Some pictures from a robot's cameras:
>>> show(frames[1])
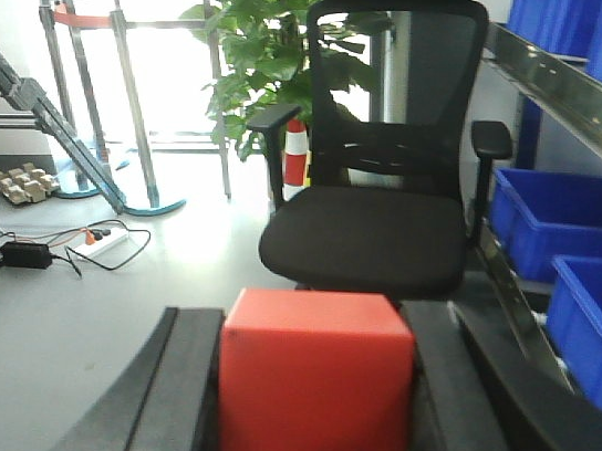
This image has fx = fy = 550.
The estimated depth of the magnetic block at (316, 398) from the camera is 0.3 ft.
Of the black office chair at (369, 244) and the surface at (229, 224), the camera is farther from the surface at (229, 224).
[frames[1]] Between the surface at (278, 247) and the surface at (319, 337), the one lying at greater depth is the surface at (278, 247).
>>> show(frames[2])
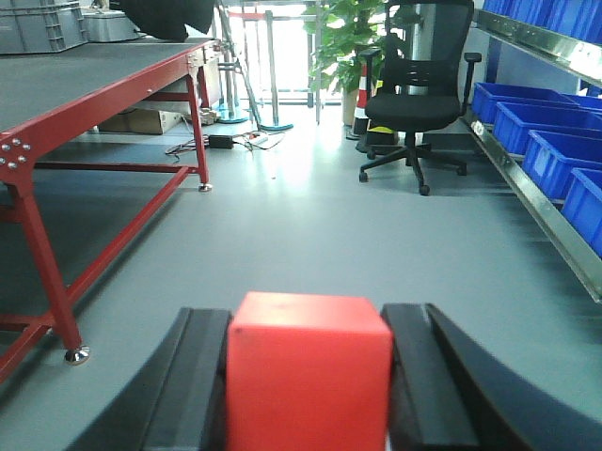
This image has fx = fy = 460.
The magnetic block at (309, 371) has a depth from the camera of 0.3 ft.
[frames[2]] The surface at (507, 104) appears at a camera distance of 7.4 ft.
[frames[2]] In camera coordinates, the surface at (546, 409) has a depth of 0.2 ft.
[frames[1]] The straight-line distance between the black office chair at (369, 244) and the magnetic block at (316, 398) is 3.9 ft.
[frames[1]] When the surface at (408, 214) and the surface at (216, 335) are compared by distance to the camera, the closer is the surface at (216, 335).
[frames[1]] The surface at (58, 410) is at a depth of 4.8 ft.
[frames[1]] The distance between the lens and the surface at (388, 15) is 4.7 ft.
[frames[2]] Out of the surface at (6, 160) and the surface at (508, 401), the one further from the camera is the surface at (6, 160).
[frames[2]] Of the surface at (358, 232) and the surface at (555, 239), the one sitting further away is the surface at (358, 232).
